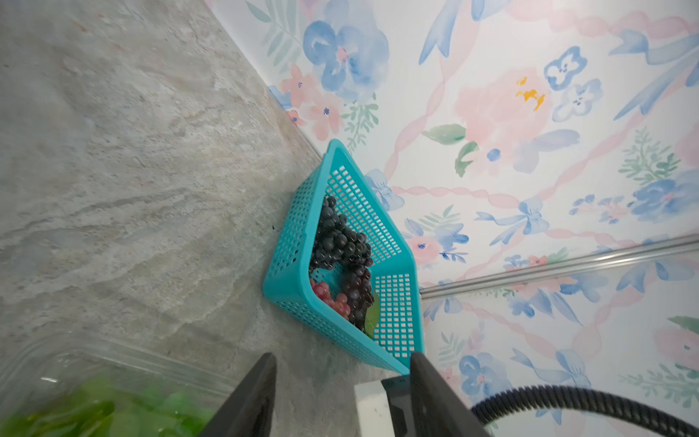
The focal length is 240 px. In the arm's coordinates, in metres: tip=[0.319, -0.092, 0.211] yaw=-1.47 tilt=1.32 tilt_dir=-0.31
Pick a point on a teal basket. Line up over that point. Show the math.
Teal basket: pixel (336, 179)
Going straight down, the gripper lands at: (123, 384)
Gap right in the image ≈ 0.158 m
Gap up in the image ≈ 0.290 m
Image right, in the arm's axes = (cos(yaw), sin(yaw)) = (cos(-1.47), sin(-1.47)) = (0.101, -0.995)
Image up, in the arm's axes = (-sin(yaw), cos(yaw)) = (0.995, 0.101)
Move = gap right × image right + gap up × image up = 0.158 × (0.101, -0.995) + 0.290 × (0.995, 0.101) = (0.305, -0.128) m
Goal = tip + move = (0.319, -0.092) + (0.305, -0.128) = (0.624, -0.220) m
Length of the move = √(0.305² + (-0.128)²) = 0.331 m
Lined up already (within 0.02 m)? 0.331 ≥ 0.02, so no
